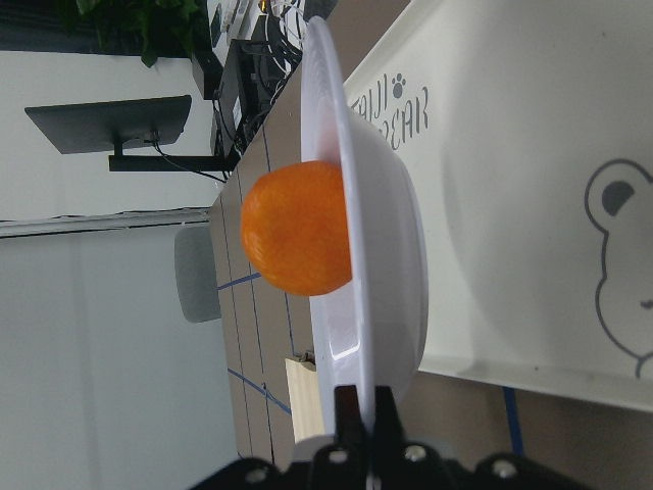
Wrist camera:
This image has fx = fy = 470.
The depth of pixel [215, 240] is 52.6 inches.
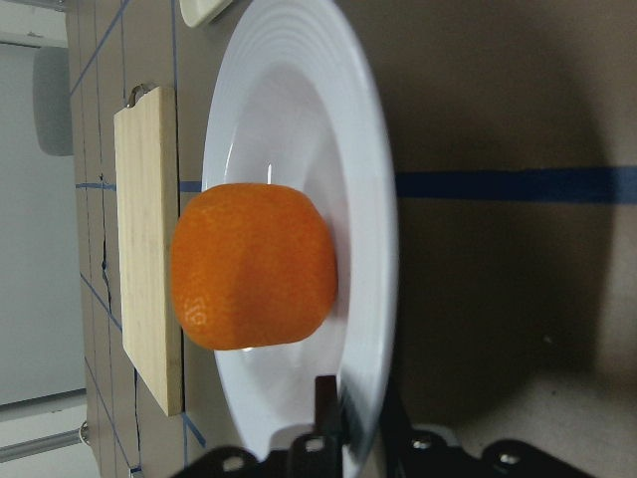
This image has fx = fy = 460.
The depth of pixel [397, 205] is 7.5 inches.
